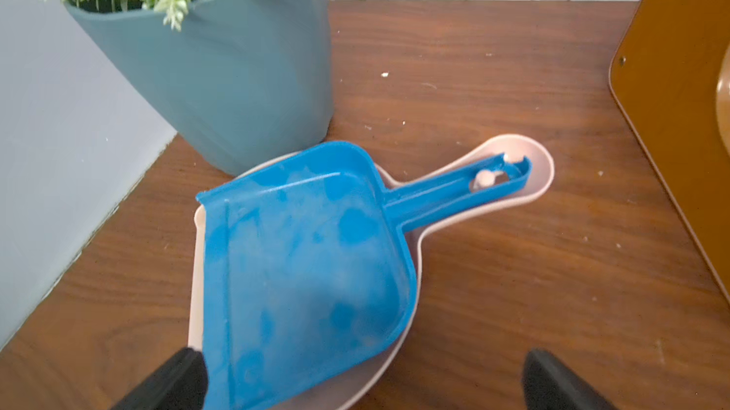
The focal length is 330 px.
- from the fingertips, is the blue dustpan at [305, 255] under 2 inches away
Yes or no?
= No
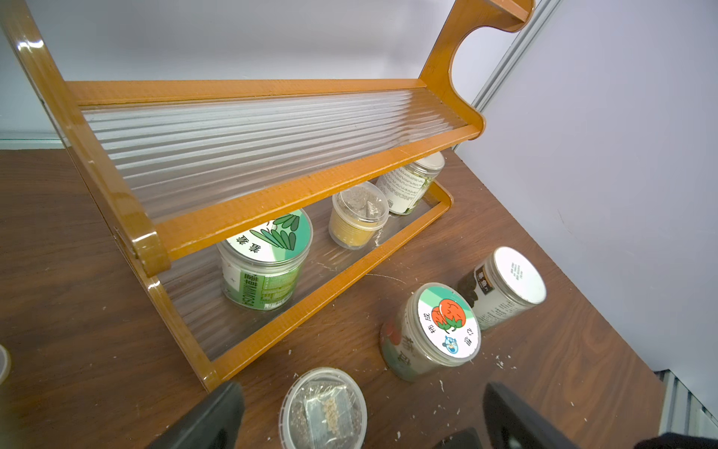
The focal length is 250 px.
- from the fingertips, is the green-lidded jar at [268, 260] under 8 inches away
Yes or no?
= Yes
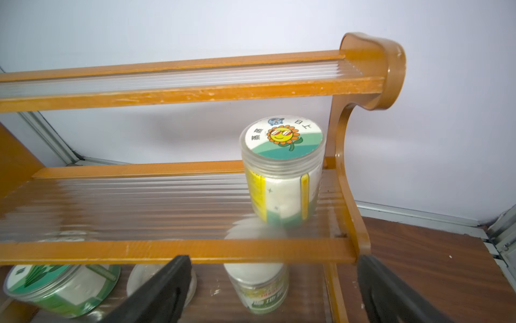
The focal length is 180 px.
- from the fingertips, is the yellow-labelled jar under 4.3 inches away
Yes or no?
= Yes
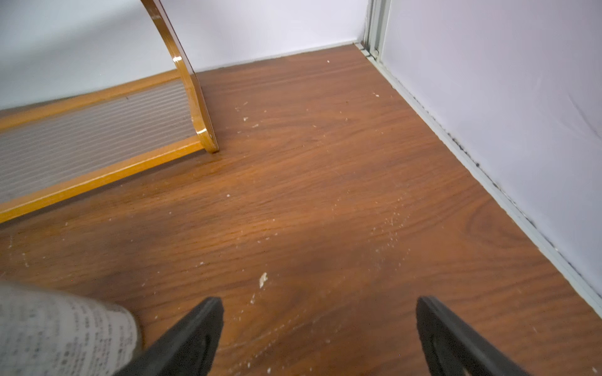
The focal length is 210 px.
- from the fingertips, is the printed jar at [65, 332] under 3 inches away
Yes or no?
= No
